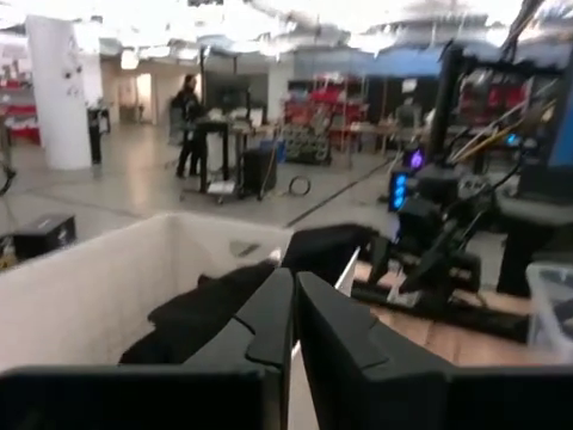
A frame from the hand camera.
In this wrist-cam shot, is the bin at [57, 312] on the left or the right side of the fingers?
To center on the bin at [57, 312], the arm must translate left.

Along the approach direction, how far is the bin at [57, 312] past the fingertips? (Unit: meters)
Ignoring sideways offset, the bin at [57, 312] is ahead of the fingertips along the tool axis by 0.275 m.

